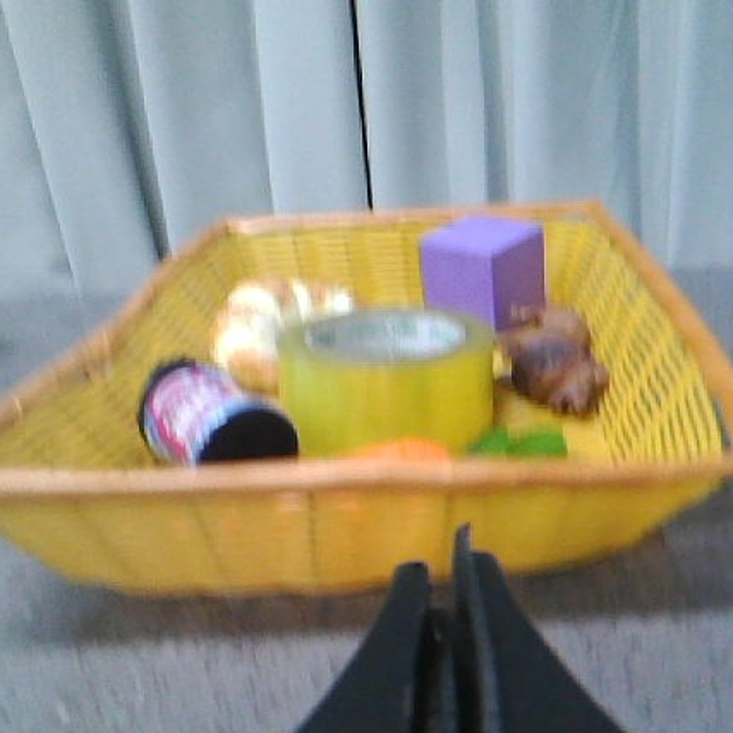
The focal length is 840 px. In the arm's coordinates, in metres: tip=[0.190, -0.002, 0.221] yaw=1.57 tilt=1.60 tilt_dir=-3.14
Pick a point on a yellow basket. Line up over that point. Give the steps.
Yellow basket: pixel (172, 536)
Where the gripper would land: below the picture
Error right in the picture ≈ -0.098 m
Error up in the picture ≈ 0.153 m
Picture right, in the arm's axes = (cos(yaw), sin(yaw)) = (cos(1.57), sin(1.57)) = (0.001, 1.000)
Picture up, in the arm's axes = (-sin(yaw), cos(yaw)) = (-1.000, 0.001)
Move = error right × picture right + error up × picture up = -0.098 × (0.001, 1.000) + 0.153 × (-1.000, 0.001) = (-0.153, -0.098) m
New position = tip + move = (0.190, -0.002) + (-0.153, -0.098) = (0.037, -0.100) m
Distance to move = √((-0.153)² + (-0.098)²) = 0.182 m
Lined up before moving (within 0.02 m)? 0.182 ≥ 0.02, so no
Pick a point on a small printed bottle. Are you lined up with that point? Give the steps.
Small printed bottle: pixel (194, 419)
Where the gripper would land: below the picture
Error right in the picture ≈ -0.111 m
Error up in the picture ≈ 0.234 m
Picture right, in the arm's axes = (cos(yaw), sin(yaw)) = (cos(1.57), sin(1.57)) = (0.001, 1.000)
Picture up, in the arm's axes = (-sin(yaw), cos(yaw)) = (-1.000, 0.001)
Move = error right × picture right + error up × picture up = -0.111 × (0.001, 1.000) + 0.234 × (-1.000, 0.001) = (-0.234, -0.111) m
New position = tip + move = (0.190, -0.002) + (-0.234, -0.111) = (-0.044, -0.113) m
Distance to move = √((-0.234)² + (-0.111)²) = 0.259 m
Lined up (within 0.02 m)? 0.259 ≥ 0.02, so no
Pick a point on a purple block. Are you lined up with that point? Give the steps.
Purple block: pixel (481, 261)
Where the gripper would land: below the picture
Error right in the picture ≈ 0.020 m
Error up in the picture ≈ 0.417 m
Picture right, in the arm's axes = (cos(yaw), sin(yaw)) = (cos(1.57), sin(1.57)) = (0.001, 1.000)
Picture up, in the arm's axes = (-sin(yaw), cos(yaw)) = (-1.000, 0.001)
Move = error right × picture right + error up × picture up = 0.020 × (0.001, 1.000) + 0.417 × (-1.000, 0.001) = (-0.417, 0.020) m
New position = tip + move = (0.190, -0.002) + (-0.417, 0.020) = (-0.227, 0.018) m
Distance to move = √((-0.417)² + 0.020²) = 0.417 m
Lined up (within 0.02 m)? 0.417 ≥ 0.02, so no
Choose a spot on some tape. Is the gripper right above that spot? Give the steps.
Tape: pixel (371, 376)
Where the gripper would land: below the picture
Error right in the picture ≈ -0.038 m
Error up in the picture ≈ 0.262 m
Picture right, in the arm's axes = (cos(yaw), sin(yaw)) = (cos(1.57), sin(1.57)) = (0.001, 1.000)
Picture up, in the arm's axes = (-sin(yaw), cos(yaw)) = (-1.000, 0.001)
Move = error right × picture right + error up × picture up = -0.038 × (0.001, 1.000) + 0.262 × (-1.000, 0.001) = (-0.262, -0.038) m
New position = tip + move = (0.190, -0.002) + (-0.262, -0.038) = (-0.072, -0.040) m
Distance to move = √((-0.262)² + (-0.038)²) = 0.265 m
Lined up (within 0.02 m)? 0.265 ≥ 0.02, so no
